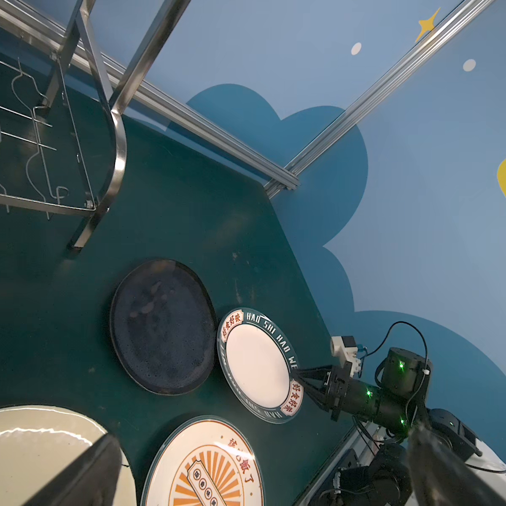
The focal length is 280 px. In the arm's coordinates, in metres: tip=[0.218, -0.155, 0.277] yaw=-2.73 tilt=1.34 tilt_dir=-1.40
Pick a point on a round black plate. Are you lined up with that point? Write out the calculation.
Round black plate: at (161, 313)
Going straight down, the gripper lands: below the picture
Gap right in the picture ≈ 0.058 m
Gap up in the picture ≈ 0.221 m
Picture right, in the arm's axes = (cos(yaw), sin(yaw)) = (cos(-2.73), sin(-2.73)) = (-0.916, -0.400)
Picture up, in the arm's axes = (-sin(yaw), cos(yaw)) = (0.400, -0.916)
Move = gap right × picture right + gap up × picture up = 0.058 × (-0.916, -0.400) + 0.221 × (0.400, -0.916) = (0.035, -0.226) m
New position = tip + move = (0.218, -0.155) + (0.035, -0.226) = (0.253, -0.381) m
Length of the move = √(0.035² + (-0.226)²) = 0.229 m
Lined up (within 0.02 m)? 0.229 ≥ 0.02, so no
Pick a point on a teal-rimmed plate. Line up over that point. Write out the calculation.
Teal-rimmed plate: at (257, 353)
Going straight down, the gripper lands: below the picture
Gap right in the picture ≈ 0.253 m
Gap up in the picture ≈ 0.241 m
Picture right, in the arm's axes = (cos(yaw), sin(yaw)) = (cos(-2.73), sin(-2.73)) = (-0.916, -0.400)
Picture up, in the arm's axes = (-sin(yaw), cos(yaw)) = (0.400, -0.916)
Move = gap right × picture right + gap up × picture up = 0.253 × (-0.916, -0.400) + 0.241 × (0.400, -0.916) = (-0.135, -0.322) m
New position = tip + move = (0.218, -0.155) + (-0.135, -0.322) = (0.083, -0.477) m
Length of the move = √((-0.135)² + (-0.322)²) = 0.349 m
Lined up before moving (within 0.02 m)? 0.349 ≥ 0.02, so no
